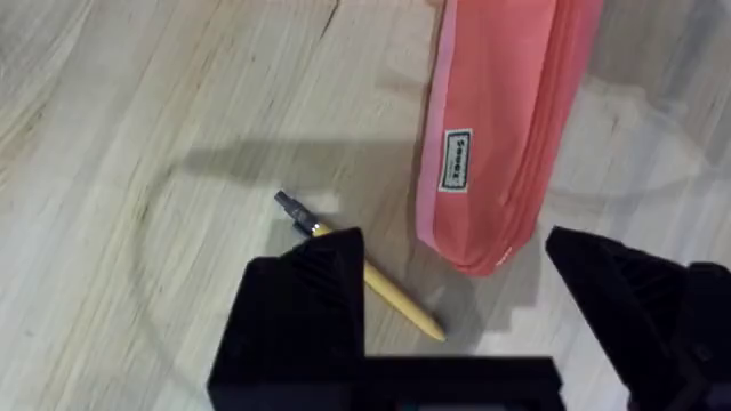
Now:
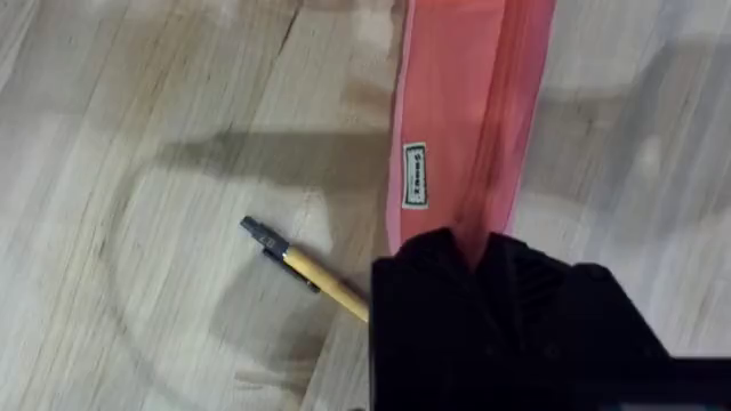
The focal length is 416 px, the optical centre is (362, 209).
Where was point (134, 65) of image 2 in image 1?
[185, 43]
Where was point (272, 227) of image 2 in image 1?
[303, 202]
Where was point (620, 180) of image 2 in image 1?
[643, 179]
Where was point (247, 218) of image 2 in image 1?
[280, 193]
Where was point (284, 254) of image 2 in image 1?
[314, 228]
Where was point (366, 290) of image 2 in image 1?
[391, 270]
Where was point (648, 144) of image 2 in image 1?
[672, 144]
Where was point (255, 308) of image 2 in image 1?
hidden
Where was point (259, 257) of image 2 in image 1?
[290, 229]
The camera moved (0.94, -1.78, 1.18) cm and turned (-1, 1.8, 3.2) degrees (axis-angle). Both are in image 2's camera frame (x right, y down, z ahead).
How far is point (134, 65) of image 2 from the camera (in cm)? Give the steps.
Same point in image 1: (185, 43)
Lens distortion: small
With the camera's turn undone = (185, 43) rotated by (1, -1.8, -3.2) degrees = (159, 43)
Disparity in x = 159 - 134 = 25 px
Pixels from centre = 159 - 362 = -203 px
Depth = (focal length * move right - pixels from centre * move ahead) / disparity = (416 * 0.94 - (-203) * 1.18) / 25 = (391.04 - (-239.54)) / 25 = 630.58 / 25 = 25.2 cm
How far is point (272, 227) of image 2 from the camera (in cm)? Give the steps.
Same point in image 1: (303, 202)
Lens distortion: small
With the camera's turn undone = (303, 202) rotated by (1, -1.8, -3.2) degrees = (289, 198)
Disparity in y = 198 - 227 = -29 px
Pixels from centre = 198 - 209 = -11 px
Depth = (focal length * move down - pixels from centre * move ahead) / disparity = (416 * (-1.78) - (-11) * 1.18) / (-29) = (-740.48 - (-12.98)) / (-29) = -727.5 / (-29) = 25.1 cm
